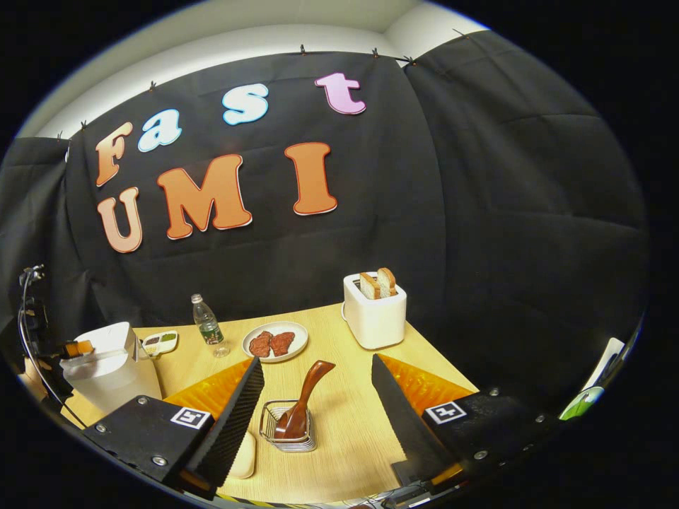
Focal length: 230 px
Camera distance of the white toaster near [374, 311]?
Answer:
Its depth is about 49.8 cm.
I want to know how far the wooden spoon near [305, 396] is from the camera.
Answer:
Somewhere near 29.0 cm.
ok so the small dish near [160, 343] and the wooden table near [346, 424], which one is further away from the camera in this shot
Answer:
The small dish lies farther out.
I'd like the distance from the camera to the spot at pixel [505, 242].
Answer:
Its depth is about 64.3 cm.
